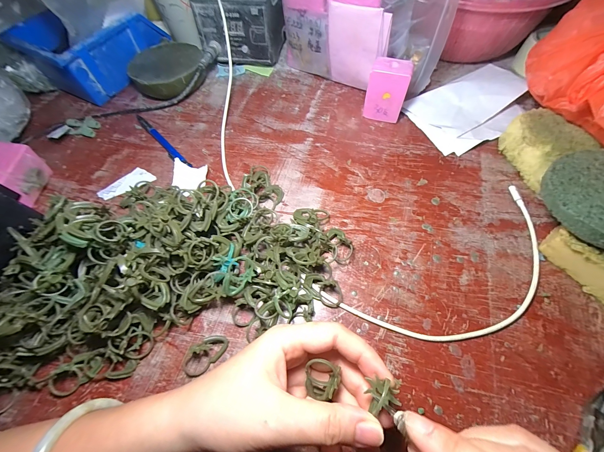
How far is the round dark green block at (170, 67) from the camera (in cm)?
39.9
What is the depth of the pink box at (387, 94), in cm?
33.8
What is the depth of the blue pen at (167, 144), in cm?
34.7
